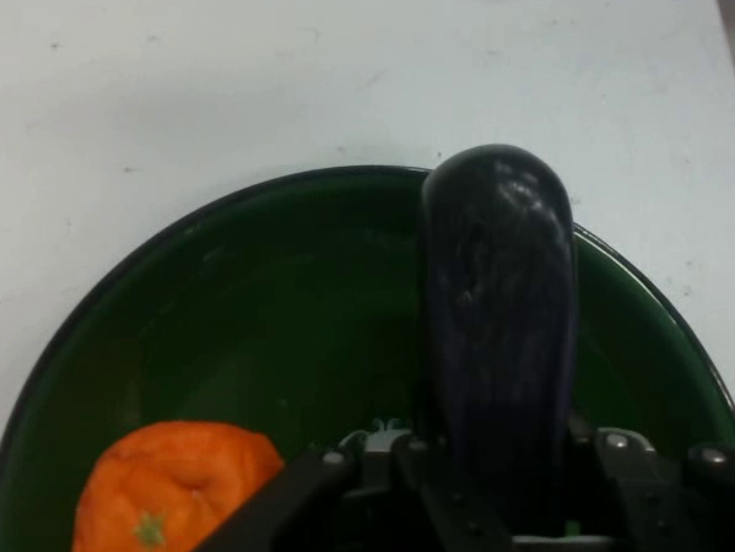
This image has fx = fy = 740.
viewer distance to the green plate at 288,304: 25 cm
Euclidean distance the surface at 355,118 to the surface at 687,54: 13 cm
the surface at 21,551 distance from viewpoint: 21 cm
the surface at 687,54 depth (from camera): 29 cm
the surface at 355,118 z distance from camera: 28 cm
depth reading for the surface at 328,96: 28 cm
